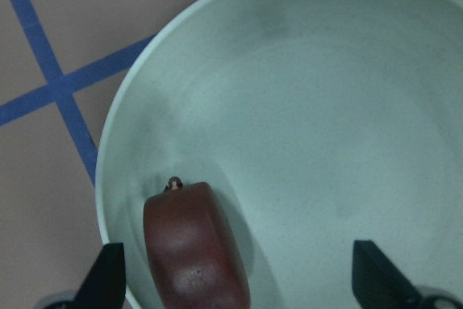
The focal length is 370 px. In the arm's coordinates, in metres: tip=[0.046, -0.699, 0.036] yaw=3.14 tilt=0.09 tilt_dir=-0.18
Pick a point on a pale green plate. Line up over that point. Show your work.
Pale green plate: pixel (302, 91)
Going straight down, the gripper lands at: (235, 250)
Gap right in the picture ≈ 0.032 m
Gap up in the picture ≈ 0.067 m
Picture right, in the arm's axes = (cos(yaw), sin(yaw)) = (cos(3.14), sin(3.14)) = (-1.000, 0.002)
Picture up, in the arm's axes = (-sin(yaw), cos(yaw)) = (-0.002, -1.000)
Move = gap right × picture right + gap up × picture up = 0.032 × (-1.000, 0.002) + 0.067 × (-0.002, -1.000) = (-0.032, -0.067) m
Target = tip + move = (0.046, -0.699) + (-0.032, -0.067) = (0.014, -0.766) m
Distance to move = √((-0.032)² + (-0.067)²) = 0.074 m
Lined up to begin with (within 0.02 m)? 0.074 ≥ 0.02, so no
